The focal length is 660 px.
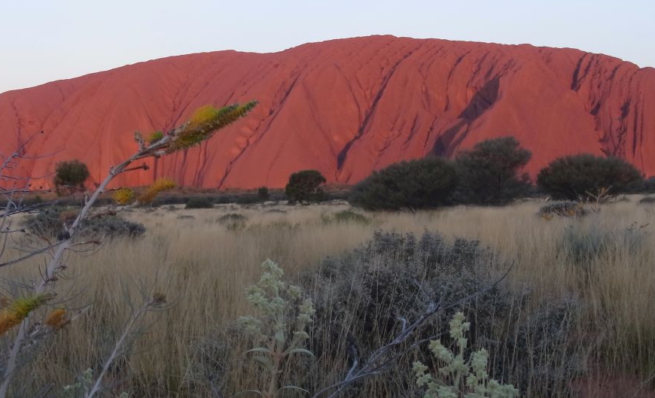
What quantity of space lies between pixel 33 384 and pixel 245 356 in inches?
39.7

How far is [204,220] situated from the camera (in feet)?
56.9

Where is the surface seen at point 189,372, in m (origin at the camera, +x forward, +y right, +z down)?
(3.10, -0.65, 0.82)

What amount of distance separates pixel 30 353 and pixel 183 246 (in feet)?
22.3

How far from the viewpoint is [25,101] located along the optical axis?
74.2 m

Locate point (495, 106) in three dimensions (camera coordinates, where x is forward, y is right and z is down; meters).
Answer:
(54.82, 13.93, -7.70)

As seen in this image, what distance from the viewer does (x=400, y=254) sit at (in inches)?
244

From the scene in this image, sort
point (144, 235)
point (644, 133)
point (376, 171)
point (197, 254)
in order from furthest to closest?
point (644, 133) → point (376, 171) → point (144, 235) → point (197, 254)

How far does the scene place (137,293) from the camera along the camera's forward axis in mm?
4519

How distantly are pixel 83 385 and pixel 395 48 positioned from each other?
67471mm

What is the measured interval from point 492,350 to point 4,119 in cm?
7833

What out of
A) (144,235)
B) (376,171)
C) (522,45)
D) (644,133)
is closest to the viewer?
(144,235)

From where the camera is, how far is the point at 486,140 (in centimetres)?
2421

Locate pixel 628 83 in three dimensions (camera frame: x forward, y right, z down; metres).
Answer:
(59.06, 27.03, -10.35)

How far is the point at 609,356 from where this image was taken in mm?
3878

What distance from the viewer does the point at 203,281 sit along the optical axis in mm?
5306

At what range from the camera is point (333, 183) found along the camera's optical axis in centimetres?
5562

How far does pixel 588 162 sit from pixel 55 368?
76.3 ft

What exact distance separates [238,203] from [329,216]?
24.5m

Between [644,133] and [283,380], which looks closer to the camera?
[283,380]

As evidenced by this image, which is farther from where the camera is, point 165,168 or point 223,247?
point 165,168

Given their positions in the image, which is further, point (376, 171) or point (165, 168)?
point (165, 168)

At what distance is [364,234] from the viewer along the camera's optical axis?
30.3ft
